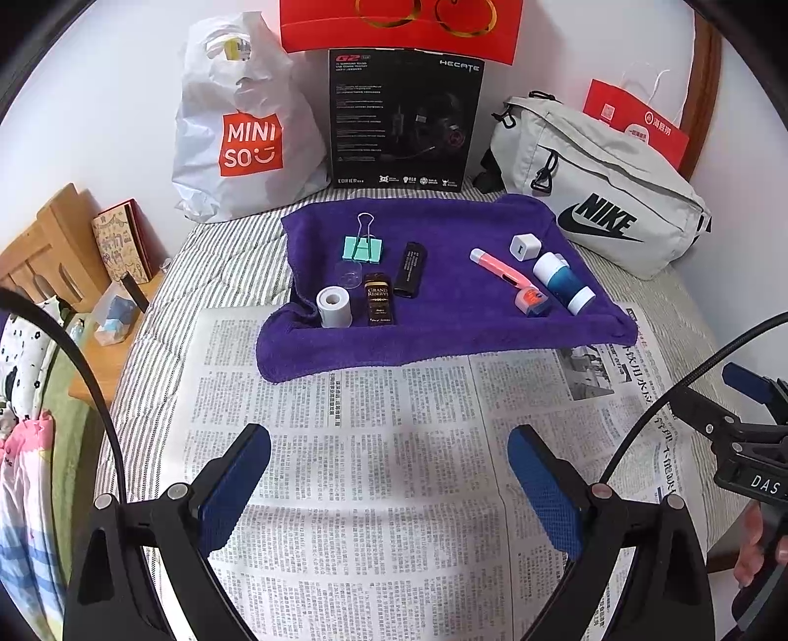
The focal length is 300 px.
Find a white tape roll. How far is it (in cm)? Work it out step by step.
Pixel: (334, 306)
Opposite edges: (318, 309), (350, 305)
Span in the image = √((350 − 318)² + (309 − 305)²) = 32 px
True span ≈ 2.7 cm
Distance = focal length × true span / span in the image = 300 × 2.7 / 32 = 25.3 cm
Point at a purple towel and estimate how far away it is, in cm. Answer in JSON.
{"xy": [443, 326], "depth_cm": 24.0}
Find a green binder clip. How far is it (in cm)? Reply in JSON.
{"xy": [364, 248], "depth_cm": 32.1}
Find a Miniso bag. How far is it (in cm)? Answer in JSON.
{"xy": [242, 128], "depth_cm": 26.8}
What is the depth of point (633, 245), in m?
0.329
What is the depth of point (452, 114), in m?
0.335
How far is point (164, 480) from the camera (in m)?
0.181
